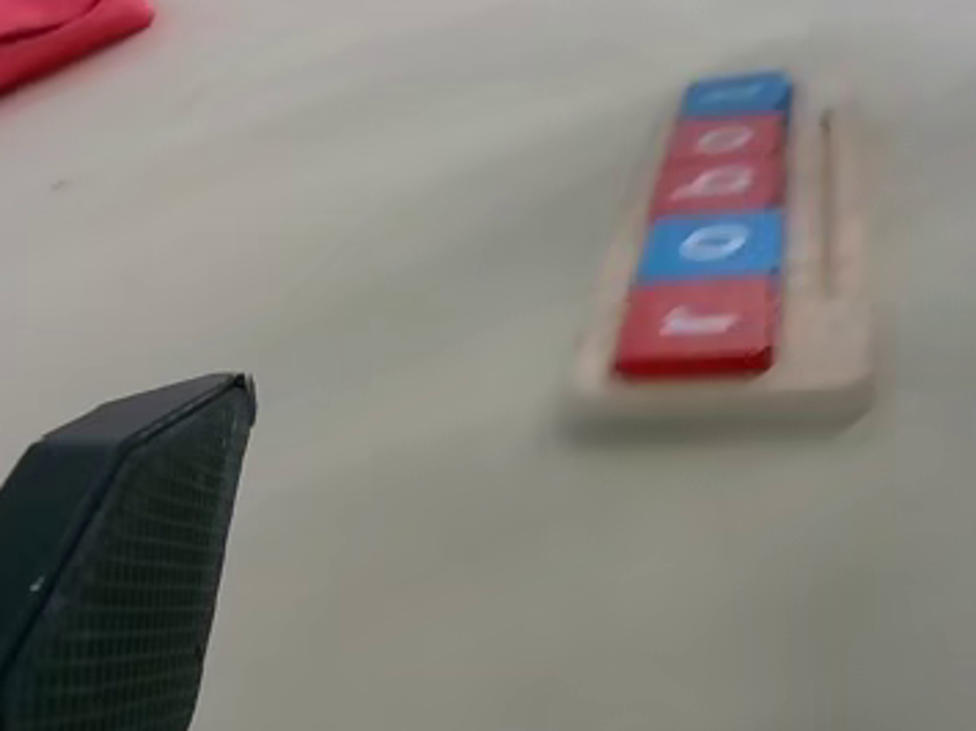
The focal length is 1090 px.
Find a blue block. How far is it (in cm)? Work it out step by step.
Location: (713, 243)
Edges: (645, 249), (782, 241)
Apparent span = √((782 - 645)² + (249 - 241)²) = 137 px
Actual span ≈ 3.2 cm
Depth = focal length × actual span / apparent span = 1090 × 3.2 / 137 = 25.5 cm
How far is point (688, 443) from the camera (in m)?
0.216
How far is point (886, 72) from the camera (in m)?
0.347
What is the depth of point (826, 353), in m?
0.220
